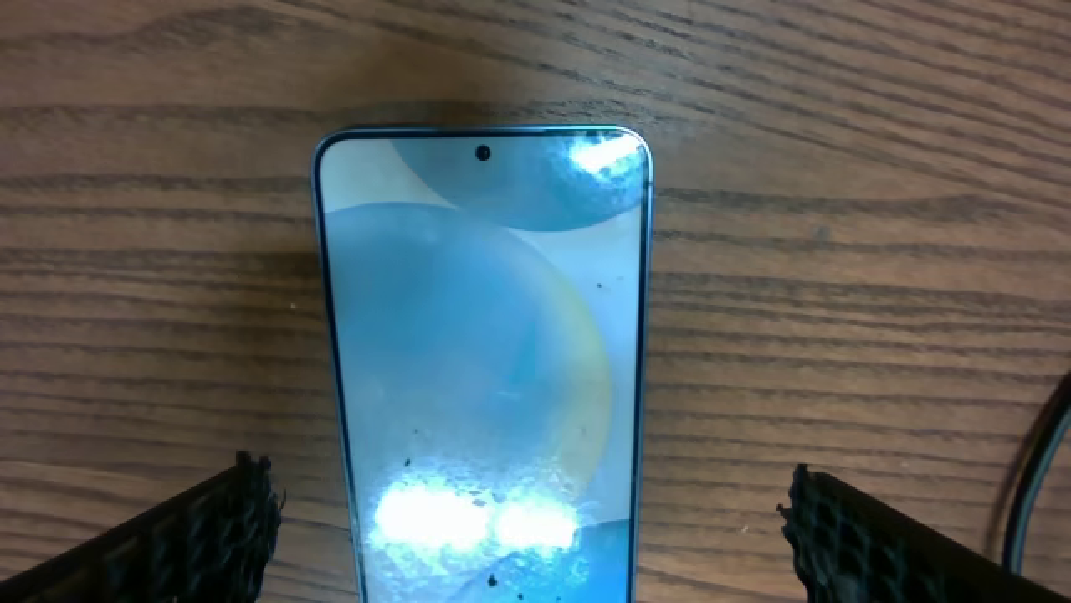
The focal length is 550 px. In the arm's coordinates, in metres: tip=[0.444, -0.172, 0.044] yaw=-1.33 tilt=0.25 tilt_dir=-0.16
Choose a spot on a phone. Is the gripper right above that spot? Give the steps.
Phone: at (486, 223)
Going straight down, the gripper lands at: (516, 399)
Error right in the image ~ -0.007 m
Error up in the image ~ 0.044 m
Image right, in the arm's axes = (cos(yaw), sin(yaw)) = (cos(-1.33), sin(-1.33)) = (0.238, -0.971)
Image up, in the arm's axes = (-sin(yaw), cos(yaw)) = (0.971, 0.238)
Move = error right * image right + error up * image up = -0.007 * (0.238, -0.971) + 0.044 * (0.971, 0.238) = (0.041, 0.017) m
New position = tip + move = (0.444, -0.172) + (0.041, 0.017) = (0.485, -0.155) m
Distance to move = sqrt(0.041**2 + 0.017**2) = 0.044 m
Lined up (within 0.02 m)? 0.044 >= 0.02, so no
